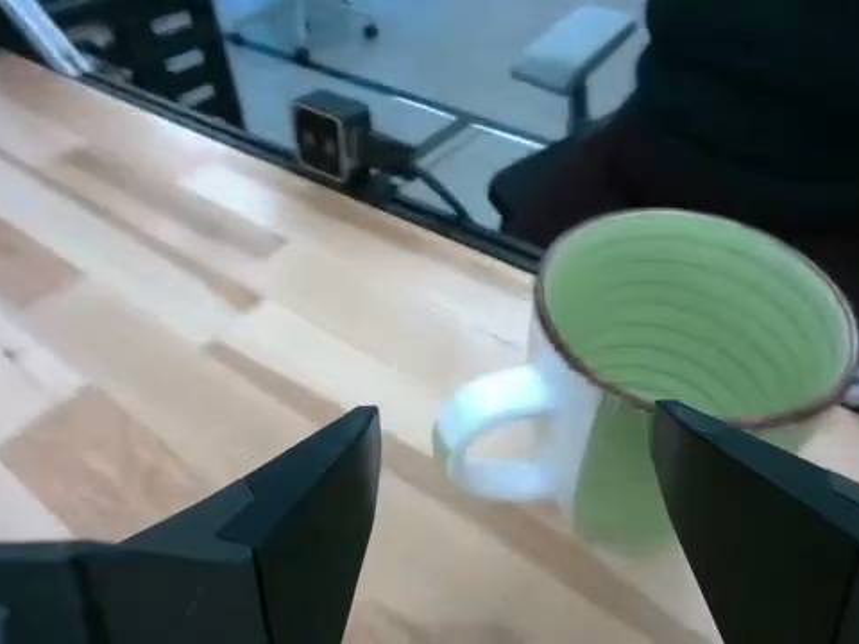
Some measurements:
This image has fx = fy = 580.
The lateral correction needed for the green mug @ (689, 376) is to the right.
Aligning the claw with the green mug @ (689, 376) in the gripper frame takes 68 millimetres right and 28 millimetres down.
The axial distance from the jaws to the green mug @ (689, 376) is 85 millimetres.
